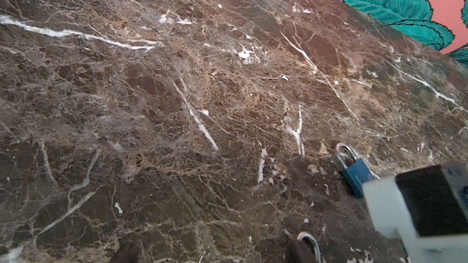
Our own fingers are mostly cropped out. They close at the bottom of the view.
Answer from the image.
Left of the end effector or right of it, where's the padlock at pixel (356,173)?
right
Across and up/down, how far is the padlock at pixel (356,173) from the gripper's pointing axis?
right: 18.2 centimetres, then down: 12.9 centimetres
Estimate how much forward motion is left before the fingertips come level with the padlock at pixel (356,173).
19.0 centimetres
